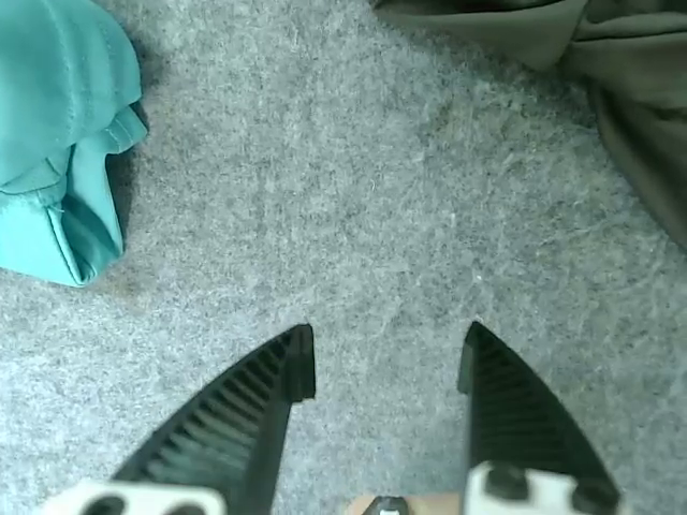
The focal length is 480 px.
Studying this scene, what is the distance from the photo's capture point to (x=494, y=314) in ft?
0.77

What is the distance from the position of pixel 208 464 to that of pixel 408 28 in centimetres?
18.6

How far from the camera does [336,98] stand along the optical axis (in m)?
0.21

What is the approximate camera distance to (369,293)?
0.23 m

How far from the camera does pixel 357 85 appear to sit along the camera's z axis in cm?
21.1

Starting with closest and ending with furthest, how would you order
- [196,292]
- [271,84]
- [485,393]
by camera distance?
[485,393], [271,84], [196,292]

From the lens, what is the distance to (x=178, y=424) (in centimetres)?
9.3

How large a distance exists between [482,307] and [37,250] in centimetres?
20.0

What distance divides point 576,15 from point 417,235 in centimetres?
10.9

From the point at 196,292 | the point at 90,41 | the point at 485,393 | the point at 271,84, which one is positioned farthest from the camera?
the point at 196,292

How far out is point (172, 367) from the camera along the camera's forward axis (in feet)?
0.81

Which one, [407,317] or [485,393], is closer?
[485,393]

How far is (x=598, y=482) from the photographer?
0.253 ft

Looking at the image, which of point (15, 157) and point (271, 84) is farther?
point (271, 84)

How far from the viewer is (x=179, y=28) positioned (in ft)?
0.68

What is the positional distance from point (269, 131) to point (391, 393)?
0.14m

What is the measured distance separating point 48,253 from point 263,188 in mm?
93

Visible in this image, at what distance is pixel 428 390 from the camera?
246 millimetres

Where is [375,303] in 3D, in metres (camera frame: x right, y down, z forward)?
(0.016, 0.021, 0.235)

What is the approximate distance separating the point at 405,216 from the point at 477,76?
0.07 m

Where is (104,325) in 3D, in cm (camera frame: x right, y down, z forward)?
(-11.8, 3.3, 24.2)

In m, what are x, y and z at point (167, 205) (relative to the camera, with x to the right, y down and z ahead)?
(-0.081, -0.025, 0.226)

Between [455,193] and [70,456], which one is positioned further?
[70,456]
